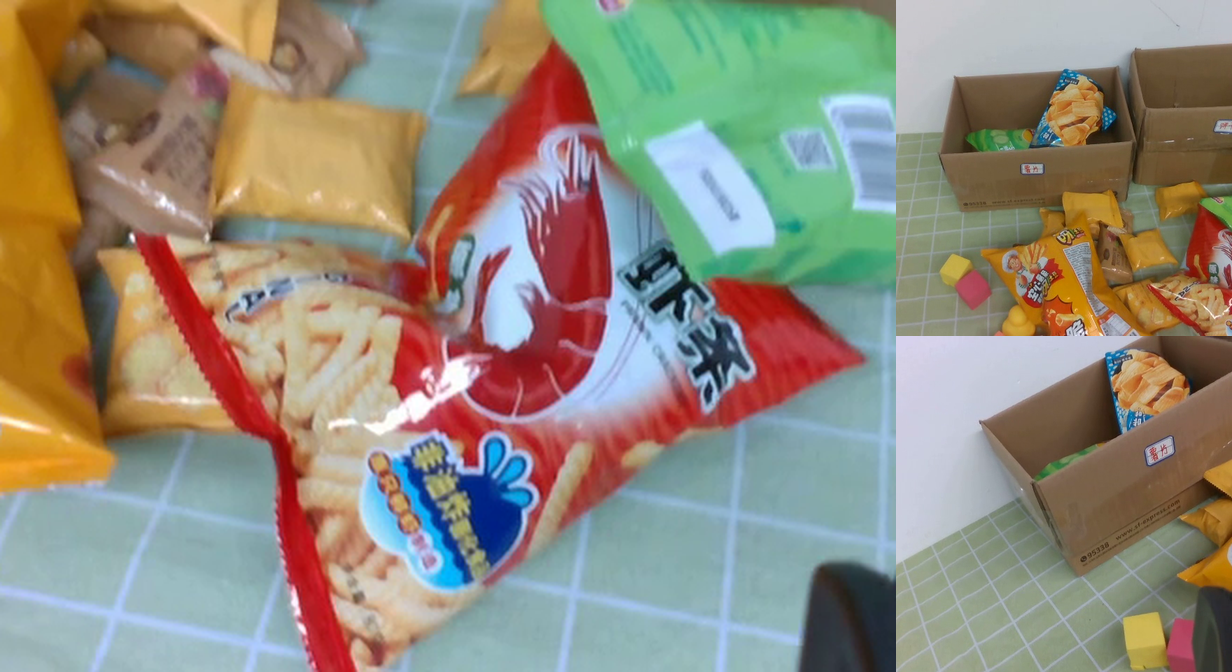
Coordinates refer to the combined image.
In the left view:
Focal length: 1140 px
Input: Estimate the distance that separates the red bag at (x=493, y=372) and the spot at (x=528, y=380). Report lengths in meters.
Output: The distance is about 0.012 meters.
Input: How far is the spot at (x=207, y=601) from me, looking through this camera? Report lengths in meters.
Output: Maybe 0.389 meters.
Input: which of the spot at (x=528, y=380) and the spot at (x=531, y=16) does the camera see from farther away
Output: My answer is the spot at (x=531, y=16).
Input: i need the depth for the red bag at (x=493, y=372)
Report lengths in meters.
Output: Close to 0.346 meters.
Input: How far off is the spot at (x=120, y=671) from whoever took this picture? Report lengths in meters.
Output: 0.378 meters, roughly.
Input: Could you work out the distance between the spot at (x=544, y=321) and the spot at (x=531, y=16)? Report lengths in meters.
Output: About 0.218 meters, straight-line.
Input: How distant is the spot at (x=42, y=655) from the spot at (x=120, y=671)? Report lengths in meters.
Output: Roughly 0.027 meters in a straight line.
Input: From the camera, how far is the spot at (x=42, y=655)? Report lengths in meters.
Output: 0.380 meters, roughly.
